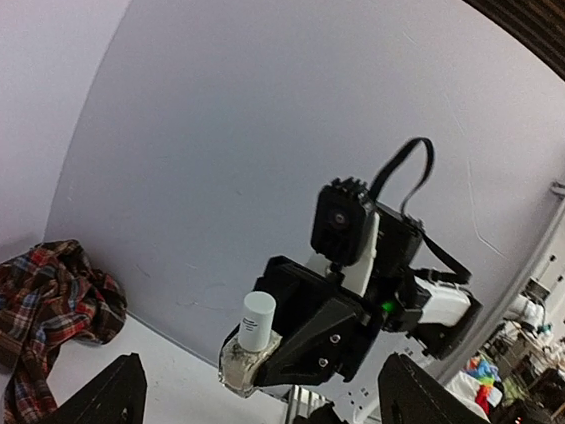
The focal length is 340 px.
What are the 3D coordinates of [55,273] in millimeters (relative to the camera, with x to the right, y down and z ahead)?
(-434, 122, 547)

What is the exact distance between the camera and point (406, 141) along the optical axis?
605mm

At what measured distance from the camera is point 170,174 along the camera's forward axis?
679 mm

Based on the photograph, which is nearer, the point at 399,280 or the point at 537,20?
the point at 399,280

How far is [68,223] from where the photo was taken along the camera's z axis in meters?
0.734

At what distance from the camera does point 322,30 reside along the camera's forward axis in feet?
1.891

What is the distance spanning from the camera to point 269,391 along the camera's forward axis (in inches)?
29.05

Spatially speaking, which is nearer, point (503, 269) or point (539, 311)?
point (503, 269)

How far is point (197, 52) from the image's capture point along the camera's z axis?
61.4 cm

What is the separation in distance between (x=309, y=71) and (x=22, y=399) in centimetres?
74.6

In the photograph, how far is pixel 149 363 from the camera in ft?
2.067

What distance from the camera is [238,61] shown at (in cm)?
61.0

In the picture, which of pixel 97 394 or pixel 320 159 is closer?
pixel 97 394

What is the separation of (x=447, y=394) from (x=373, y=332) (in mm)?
163

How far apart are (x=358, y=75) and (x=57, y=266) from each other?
68.7 centimetres

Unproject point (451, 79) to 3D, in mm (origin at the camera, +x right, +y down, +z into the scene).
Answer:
(327, -250, 565)

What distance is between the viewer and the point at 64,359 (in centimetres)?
50.7

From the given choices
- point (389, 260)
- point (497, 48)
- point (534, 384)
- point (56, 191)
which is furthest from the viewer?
point (534, 384)

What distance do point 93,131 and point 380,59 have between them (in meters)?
0.631

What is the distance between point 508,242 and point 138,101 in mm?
845

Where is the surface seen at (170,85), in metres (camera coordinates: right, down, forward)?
(-0.227, -0.258, 0.636)

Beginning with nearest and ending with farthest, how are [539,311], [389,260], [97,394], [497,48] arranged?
[97,394], [389,260], [497,48], [539,311]

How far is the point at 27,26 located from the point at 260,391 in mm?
886
